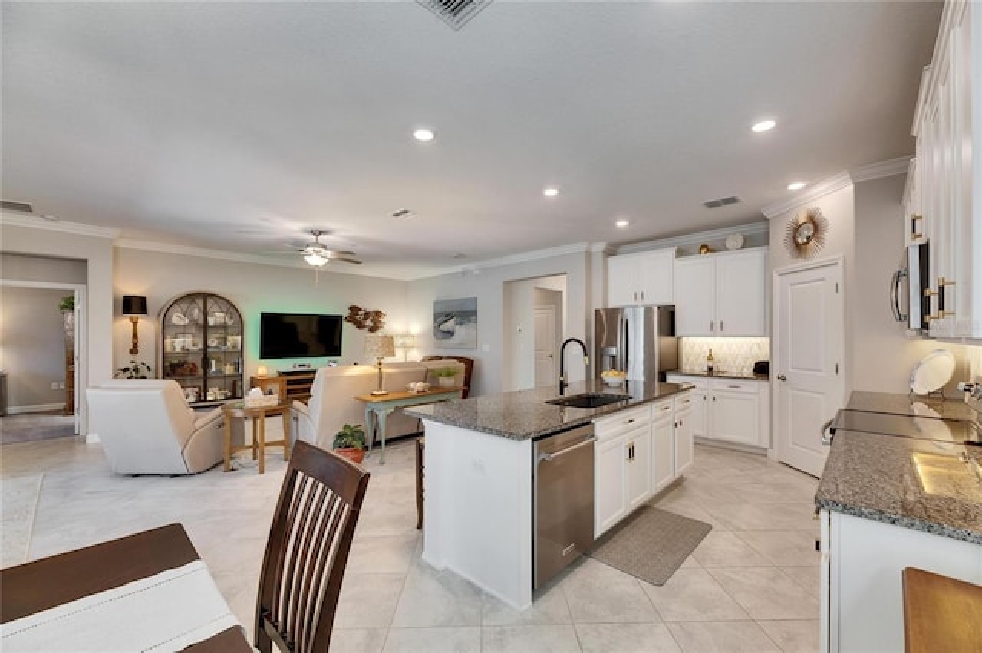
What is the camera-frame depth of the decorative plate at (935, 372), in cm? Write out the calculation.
Opposite edges: (951, 352), (914, 394)
Physical size parallel to the image plane ≈ 36.4 cm
Apparent size = √((951 - 914)² + (394 - 352)²) = 56 px
Focal length ≈ 410 px
Depth = focal length · physical size / apparent size = 410 · 36.4 / 56 = 266.5 cm
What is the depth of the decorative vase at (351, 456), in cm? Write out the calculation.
Opposite edges: (335, 452), (364, 457)
Physical size parallel to the image plane ≈ 28.8 cm
Apparent size = √((364 - 335)² + (457 - 452)²) = 29 px
Depth = focal length · physical size / apparent size = 410 · 28.8 / 29 = 407.2 cm
